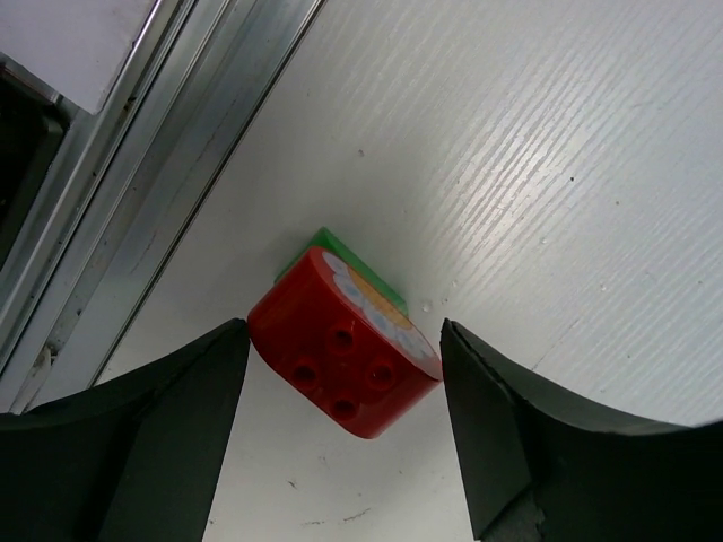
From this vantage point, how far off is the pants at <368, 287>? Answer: This photo doesn't show any pants.
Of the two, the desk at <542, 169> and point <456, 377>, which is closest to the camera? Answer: Point <456, 377> is the nearer one.
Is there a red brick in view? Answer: yes
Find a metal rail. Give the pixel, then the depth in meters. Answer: <170, 136>, 0.175 m
